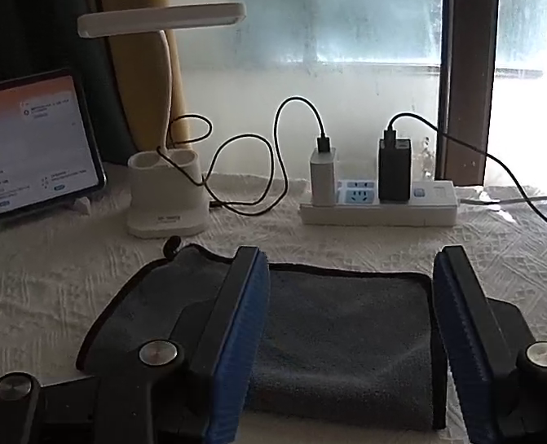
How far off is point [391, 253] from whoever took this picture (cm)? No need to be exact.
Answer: 54 centimeters
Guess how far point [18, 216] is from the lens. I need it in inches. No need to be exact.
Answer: 24 inches
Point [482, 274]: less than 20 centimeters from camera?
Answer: No
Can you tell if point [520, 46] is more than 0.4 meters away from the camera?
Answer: Yes
